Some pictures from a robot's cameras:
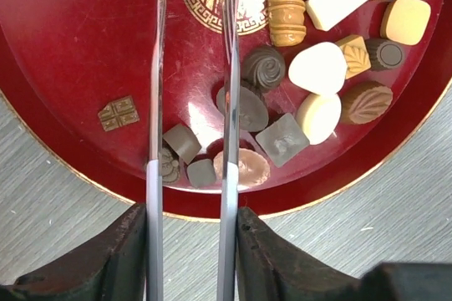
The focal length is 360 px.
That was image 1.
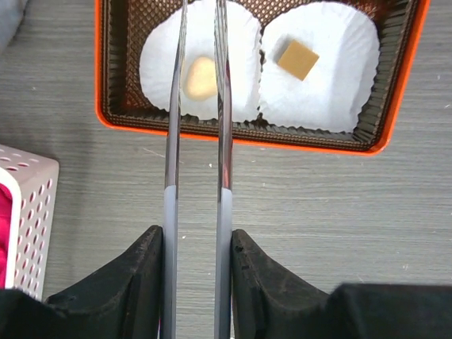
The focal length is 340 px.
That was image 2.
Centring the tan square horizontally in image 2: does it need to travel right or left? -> Left.
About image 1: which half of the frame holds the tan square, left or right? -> Right.
